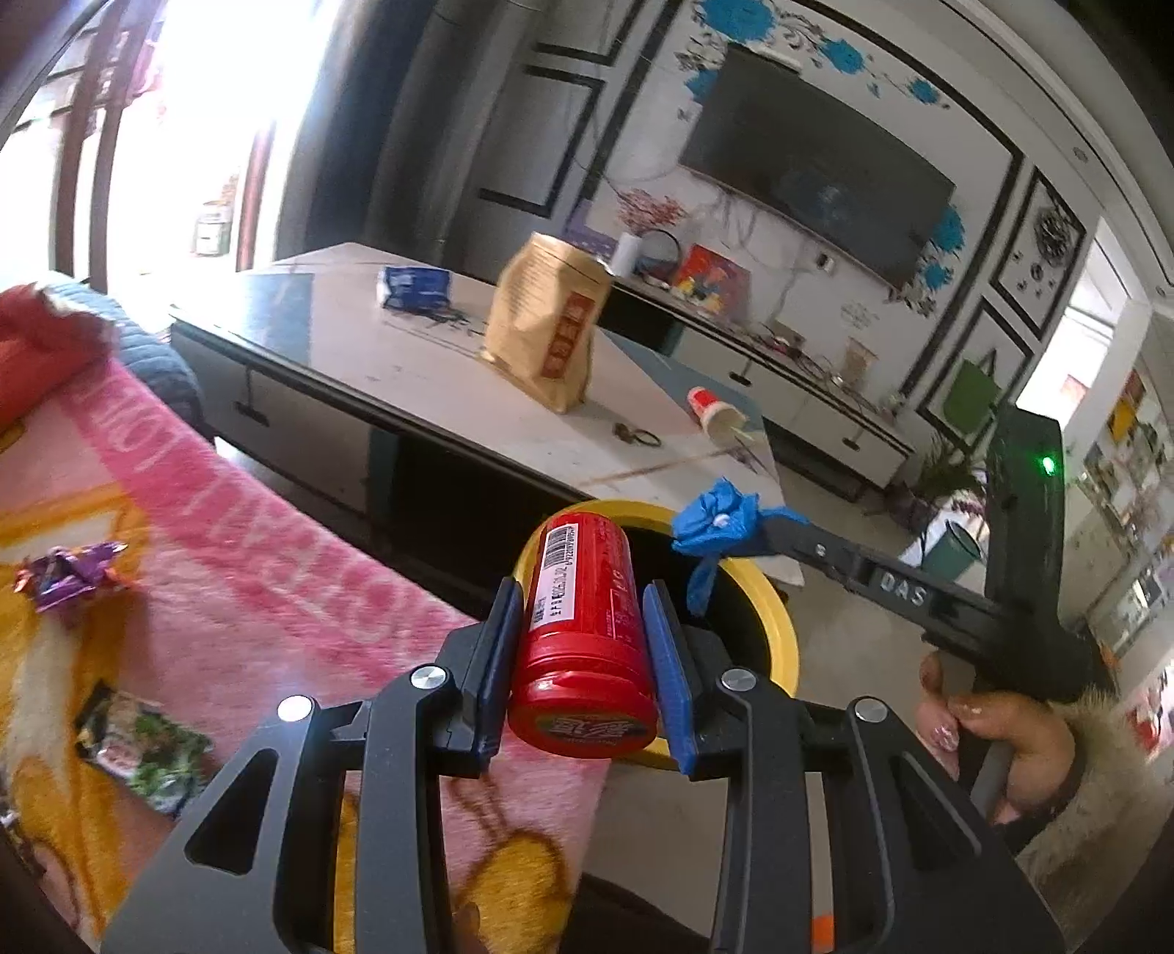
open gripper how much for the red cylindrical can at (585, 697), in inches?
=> 1.1 in
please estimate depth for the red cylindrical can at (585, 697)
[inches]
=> 3.2 in
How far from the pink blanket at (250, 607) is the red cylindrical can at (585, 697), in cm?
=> 20.4 cm
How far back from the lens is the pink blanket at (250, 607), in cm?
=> 18.3 cm
